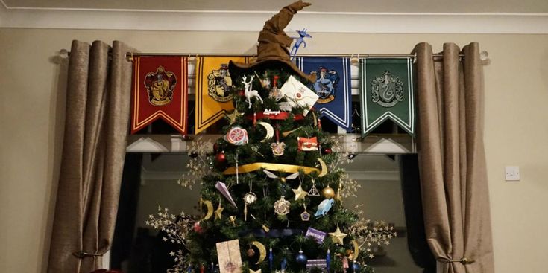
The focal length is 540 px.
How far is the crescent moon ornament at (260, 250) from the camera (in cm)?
244.1
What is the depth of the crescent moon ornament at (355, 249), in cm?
263.9
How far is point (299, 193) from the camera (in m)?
2.494
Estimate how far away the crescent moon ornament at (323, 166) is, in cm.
257.6
